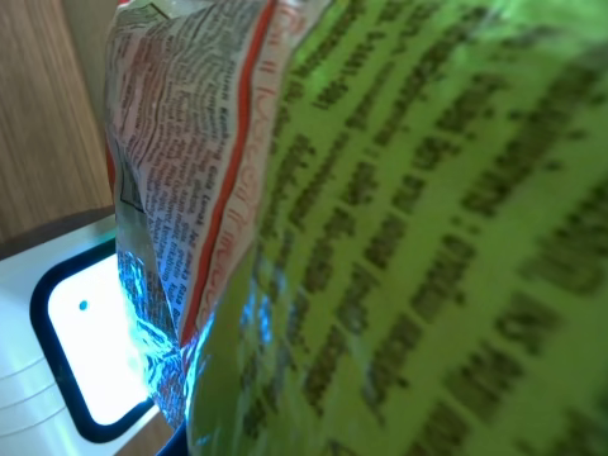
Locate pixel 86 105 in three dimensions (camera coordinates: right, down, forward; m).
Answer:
(-0.144, -0.081, 0.257)

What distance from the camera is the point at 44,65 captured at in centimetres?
22.6

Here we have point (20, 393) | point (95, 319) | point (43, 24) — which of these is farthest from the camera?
point (43, 24)

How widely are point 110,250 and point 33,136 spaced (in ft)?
0.369

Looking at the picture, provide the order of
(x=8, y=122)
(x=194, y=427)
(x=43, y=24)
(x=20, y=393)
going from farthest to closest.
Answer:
(x=43, y=24), (x=8, y=122), (x=20, y=393), (x=194, y=427)

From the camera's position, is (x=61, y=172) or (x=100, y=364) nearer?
(x=100, y=364)

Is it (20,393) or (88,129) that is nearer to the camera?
(20,393)

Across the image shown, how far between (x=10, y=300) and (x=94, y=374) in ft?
0.141

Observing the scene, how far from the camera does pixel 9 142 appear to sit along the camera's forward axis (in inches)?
7.71

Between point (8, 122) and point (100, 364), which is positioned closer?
point (100, 364)

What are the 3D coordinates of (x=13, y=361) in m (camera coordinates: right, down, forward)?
(-0.093, 0.043, 0.122)

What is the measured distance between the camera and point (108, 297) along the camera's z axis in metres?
0.151

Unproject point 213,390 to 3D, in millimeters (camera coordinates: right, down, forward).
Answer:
(-15, 27, 66)

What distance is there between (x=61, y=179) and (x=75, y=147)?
1.01 inches

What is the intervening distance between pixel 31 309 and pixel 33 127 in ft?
0.439

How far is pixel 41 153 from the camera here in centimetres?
21.5

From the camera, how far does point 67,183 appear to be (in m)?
0.233

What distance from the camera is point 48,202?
0.217 metres

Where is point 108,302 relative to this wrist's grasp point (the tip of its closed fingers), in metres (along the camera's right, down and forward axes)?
(-0.066, -0.006, 0.057)

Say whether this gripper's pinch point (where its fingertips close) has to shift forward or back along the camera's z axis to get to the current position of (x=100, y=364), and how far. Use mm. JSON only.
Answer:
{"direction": "forward", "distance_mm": 54}

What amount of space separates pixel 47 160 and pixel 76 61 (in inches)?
3.05

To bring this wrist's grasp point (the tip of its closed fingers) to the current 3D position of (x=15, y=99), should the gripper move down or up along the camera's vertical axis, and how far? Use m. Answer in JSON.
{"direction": "up", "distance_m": 0.103}

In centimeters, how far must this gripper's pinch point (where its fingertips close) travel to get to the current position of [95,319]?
8.6

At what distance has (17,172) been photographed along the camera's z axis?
0.652ft

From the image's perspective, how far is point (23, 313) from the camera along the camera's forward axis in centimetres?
12.4

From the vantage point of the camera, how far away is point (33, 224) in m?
0.205

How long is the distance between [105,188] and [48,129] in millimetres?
54
